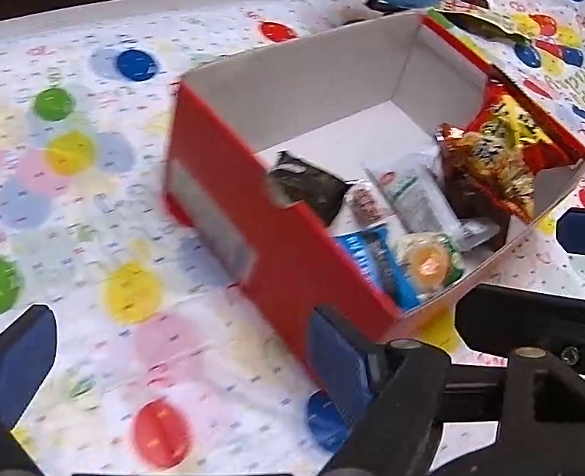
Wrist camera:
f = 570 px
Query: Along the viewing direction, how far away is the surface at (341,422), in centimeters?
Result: 35.8 cm
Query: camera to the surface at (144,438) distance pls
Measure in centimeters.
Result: 31.8 cm
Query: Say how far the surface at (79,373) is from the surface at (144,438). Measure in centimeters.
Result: 5.8 cm
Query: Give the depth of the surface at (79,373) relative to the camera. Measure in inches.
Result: 12.9 in
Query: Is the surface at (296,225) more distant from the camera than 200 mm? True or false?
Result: True
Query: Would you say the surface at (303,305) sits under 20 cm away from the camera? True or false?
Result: False
